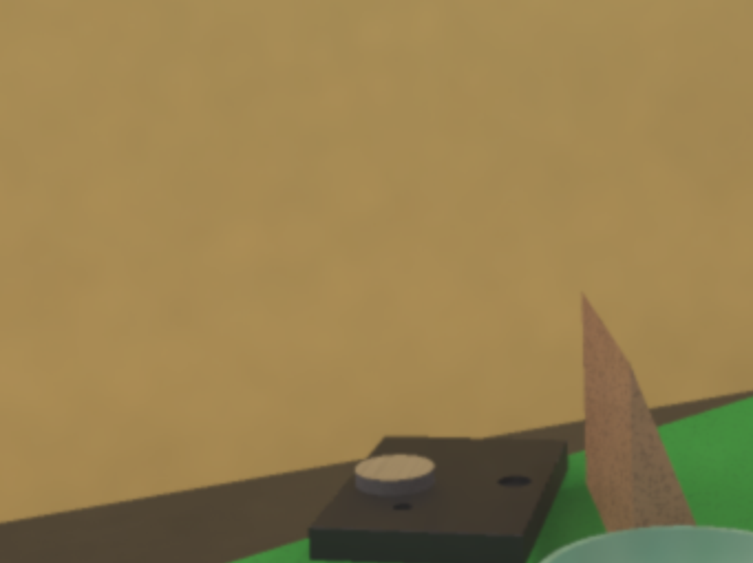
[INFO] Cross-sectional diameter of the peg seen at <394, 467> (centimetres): 3.6
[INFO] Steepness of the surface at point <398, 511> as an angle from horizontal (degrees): 2
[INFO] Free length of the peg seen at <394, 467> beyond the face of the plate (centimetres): 0.7
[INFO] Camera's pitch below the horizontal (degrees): 12
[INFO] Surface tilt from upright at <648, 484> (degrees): 0
